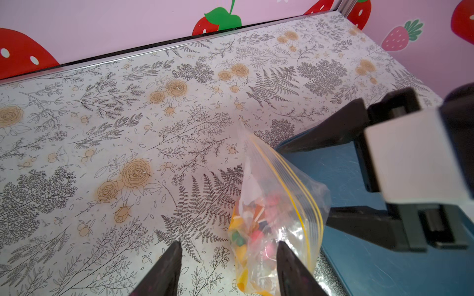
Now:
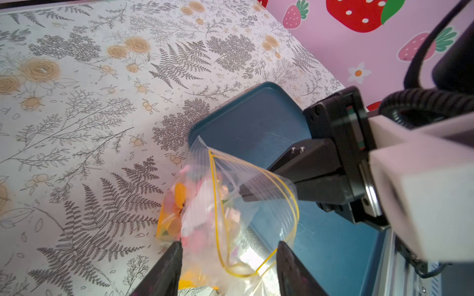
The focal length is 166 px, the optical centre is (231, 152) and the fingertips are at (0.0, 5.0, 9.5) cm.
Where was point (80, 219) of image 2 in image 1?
[187, 202]
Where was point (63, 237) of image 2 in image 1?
[176, 212]
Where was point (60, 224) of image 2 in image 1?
[175, 201]
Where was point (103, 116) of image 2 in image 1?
[210, 126]
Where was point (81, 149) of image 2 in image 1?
[193, 149]
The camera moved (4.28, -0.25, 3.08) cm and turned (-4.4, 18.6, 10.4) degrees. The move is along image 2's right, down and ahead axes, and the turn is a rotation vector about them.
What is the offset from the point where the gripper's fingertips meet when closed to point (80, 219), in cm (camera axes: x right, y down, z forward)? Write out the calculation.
Match in image 1: (187, 202)
Lens distortion: small
Corrected for the turn = (187, 202) rotated by (4.4, -18.6, -10.4) degrees = (134, 208)
Shift in x = 134 − 80 = 54 px
Pixels from centre = 134 − 231 = -97 px
Depth = (focal length × move right − pixels from centre × move ahead) / shift = (166 × 4.28 − (-97) × 3.08) / 54 = (710.48 − (-298.76)) / 54 = 1009.24 / 54 = 18.7 cm
Right of the camera ≈ -17.1 cm
Down from the camera ≈ 7.0 cm
From the fingertips = (right, down, depth) − fingertips = (-17.1, 7.0, 18.7) − (0.0, 5.0, 9.5) = (-17.1, 2.0, 9.2) cm
Would the fingertips close on that exact spot? no
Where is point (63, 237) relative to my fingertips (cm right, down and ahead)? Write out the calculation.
Match in image 1: (176, 212)
Lens distortion: small
Corrected for the turn = (176, 212) rotated by (4.4, -18.6, -10.4) degrees = (123, 222)
Shift in x = 123 − 63 = 60 px
Pixels from centre = 123 − 231 = -108 px
Depth = (focal length × move right − pixels from centre × move ahead) / shift = (166 × 4.28 − (-108) × 3.08) / 60 = (710.48 − (-332.64)) / 60 = 1043.12 / 60 = 17.4 cm
Right of the camera ≈ -17.7 cm
Down from the camera ≈ 8.3 cm
From the fingertips = (right, down, depth) − fingertips = (-17.7, 8.3, 17.4) − (0.0, 5.0, 9.5) = (-17.7, 3.3, 7.9) cm
Would the fingertips close on that exact spot? no
